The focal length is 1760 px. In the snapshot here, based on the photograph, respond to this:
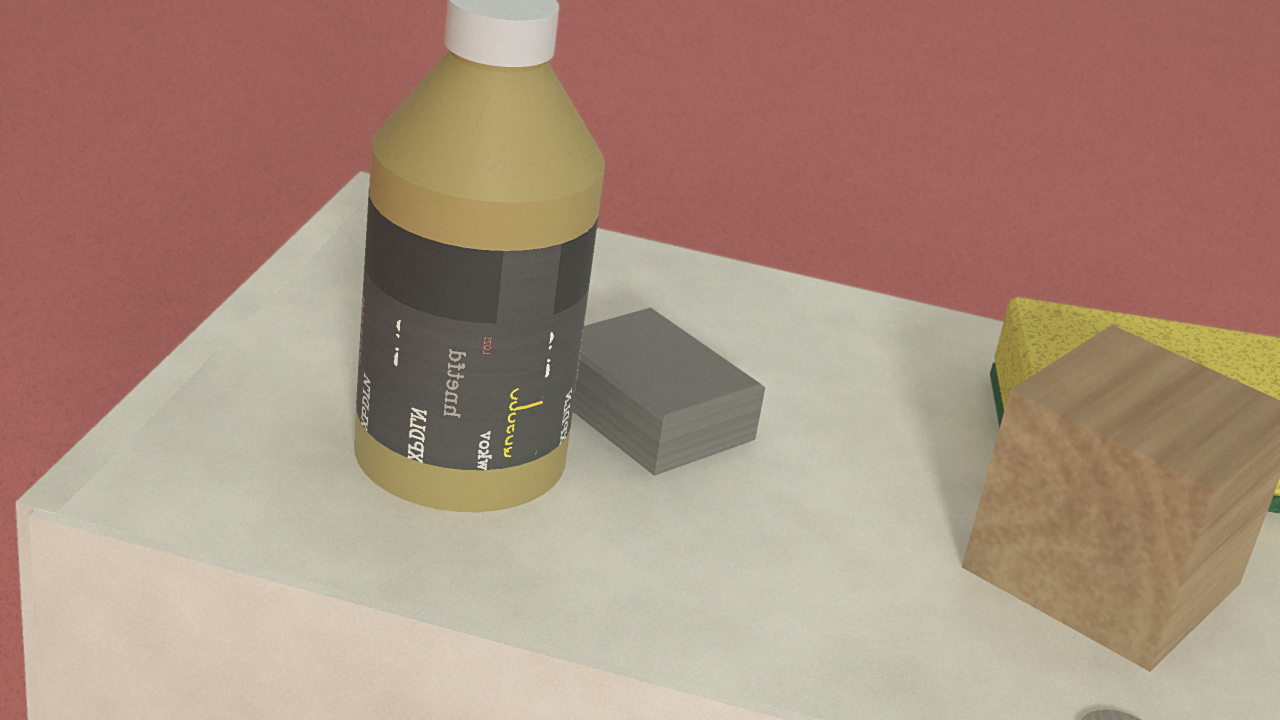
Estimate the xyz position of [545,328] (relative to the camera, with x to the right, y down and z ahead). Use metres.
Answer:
(-0.027, -0.009, 0.496)

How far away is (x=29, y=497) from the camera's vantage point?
1.628ft

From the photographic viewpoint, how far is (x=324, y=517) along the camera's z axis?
0.507m

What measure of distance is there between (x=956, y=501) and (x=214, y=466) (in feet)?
0.753

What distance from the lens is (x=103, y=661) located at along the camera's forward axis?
0.509 m

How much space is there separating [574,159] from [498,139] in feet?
0.077

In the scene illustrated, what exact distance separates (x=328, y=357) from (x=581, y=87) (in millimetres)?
1564

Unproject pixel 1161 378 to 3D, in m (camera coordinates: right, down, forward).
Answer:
(0.152, 0.005, 0.514)

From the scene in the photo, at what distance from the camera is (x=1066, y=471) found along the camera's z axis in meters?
0.492

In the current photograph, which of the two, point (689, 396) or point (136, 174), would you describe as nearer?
point (689, 396)

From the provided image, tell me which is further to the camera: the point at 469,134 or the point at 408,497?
the point at 408,497

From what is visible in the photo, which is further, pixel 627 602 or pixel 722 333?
pixel 722 333

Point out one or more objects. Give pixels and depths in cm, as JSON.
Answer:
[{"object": "bottle", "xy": [477, 269], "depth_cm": 47.8}]

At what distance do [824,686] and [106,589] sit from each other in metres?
0.202

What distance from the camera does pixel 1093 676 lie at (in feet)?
1.607

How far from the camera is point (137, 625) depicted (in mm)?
499

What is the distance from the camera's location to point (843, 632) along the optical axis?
49.2 centimetres

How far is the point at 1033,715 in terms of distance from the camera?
47.2 cm
